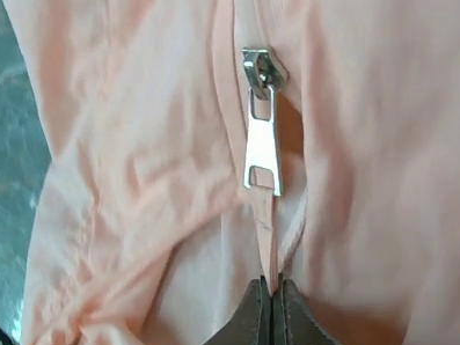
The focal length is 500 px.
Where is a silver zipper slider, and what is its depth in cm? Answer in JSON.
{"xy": [262, 70], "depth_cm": 15.3}
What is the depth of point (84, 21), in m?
0.193
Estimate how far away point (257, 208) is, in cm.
16.1
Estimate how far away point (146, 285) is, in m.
0.183
